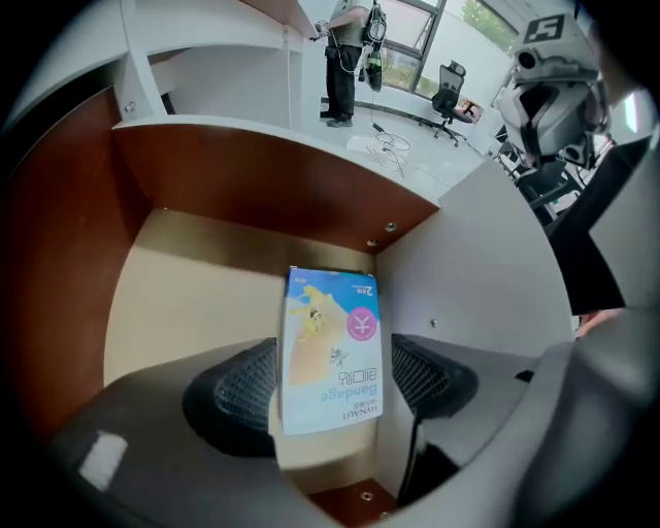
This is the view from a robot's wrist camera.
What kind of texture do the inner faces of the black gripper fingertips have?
A crosshatched grid texture
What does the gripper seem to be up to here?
Picking up or placing a box
How far off is the open drawer @ (x=196, y=298) from whoever took this picture? Use mm. No need to be exact.
109 millimetres.
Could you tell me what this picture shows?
A gripper with black textured fingertips is positioned around a bandage box inside an open drawer, with a person standing and an office chair by the windows in the background.
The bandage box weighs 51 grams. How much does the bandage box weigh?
51 grams
